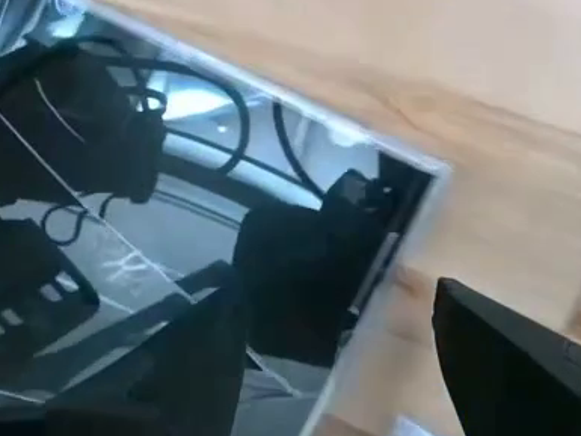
**Distance from the spot at pixel <240, 263> to the spot at pixel <415, 245> (cm)?**
About 4.6 centimetres.

**Between the spot at pixel <2, 278> and the spot at pixel <415, 245>, what's closest to the camera?**
The spot at pixel <415, 245>.

**For this image, determine the depth of the spot at pixel <542, 12>. Report lengths in cm.**
About 11.1 centimetres.

**What depth does the camera see the spot at pixel <133, 94> at (cm)?**
About 13.5 centimetres.

**Estimate depth: the spot at pixel <255, 414>. Report lengths in cm.**
About 13.2 centimetres.

**Is distance camera to the spot at pixel <313, 135> smaller than 30 centimetres? (Y/N)**
Y.

